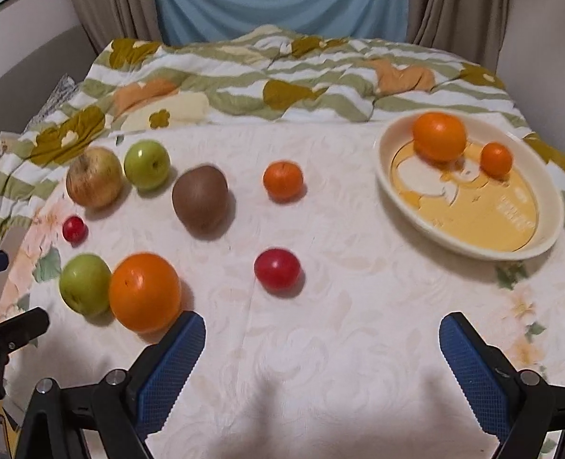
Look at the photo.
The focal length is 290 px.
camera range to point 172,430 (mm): 156
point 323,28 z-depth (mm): 1228
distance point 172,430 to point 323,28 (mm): 1610
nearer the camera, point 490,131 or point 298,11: point 490,131
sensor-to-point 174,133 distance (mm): 370
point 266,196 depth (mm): 272
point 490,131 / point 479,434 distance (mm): 306
